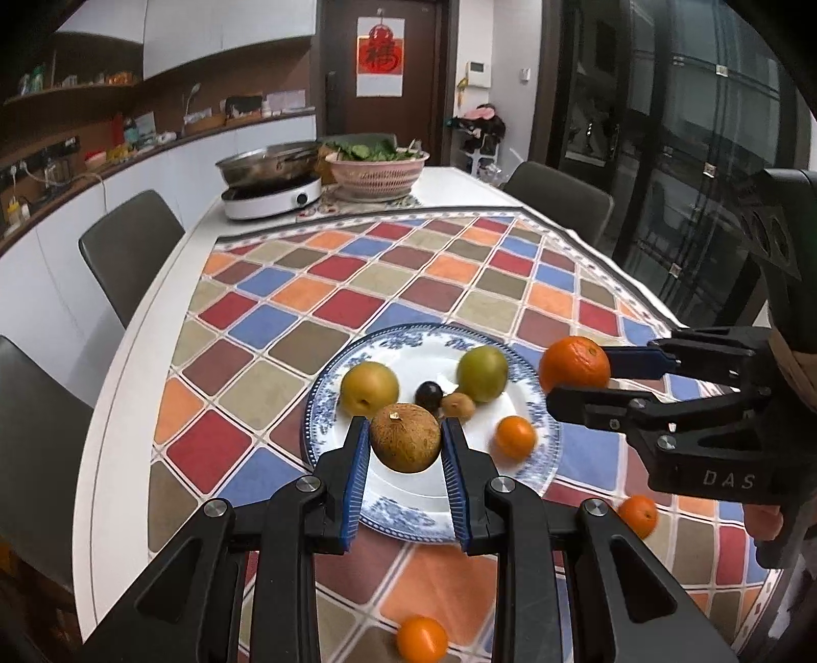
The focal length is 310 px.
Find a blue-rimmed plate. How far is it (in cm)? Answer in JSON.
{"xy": [407, 507], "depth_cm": 19.9}
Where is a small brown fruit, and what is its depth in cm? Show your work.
Position in the image: (404, 429)
Edges: (370, 438), (440, 438)
Span in pixels = 440 - 370 = 70 px
Physical span: about 2.5 cm
Distance from the camera = focal length * physical span / span in pixels = 310 * 2.5 / 70 = 11.1 cm
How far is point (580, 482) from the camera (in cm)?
21.7
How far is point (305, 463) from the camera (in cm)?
22.9
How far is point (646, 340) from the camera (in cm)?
35.5
